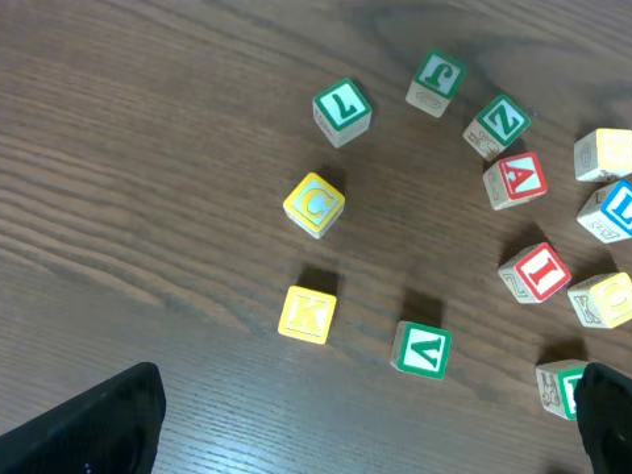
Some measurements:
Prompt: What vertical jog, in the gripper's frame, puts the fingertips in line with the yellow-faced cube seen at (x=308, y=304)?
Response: Down 8.1 cm.

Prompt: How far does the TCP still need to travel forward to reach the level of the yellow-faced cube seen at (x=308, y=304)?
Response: Approx. 14.7 cm.

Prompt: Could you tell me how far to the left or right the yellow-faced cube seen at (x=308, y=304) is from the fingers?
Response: Left 3.5 cm.

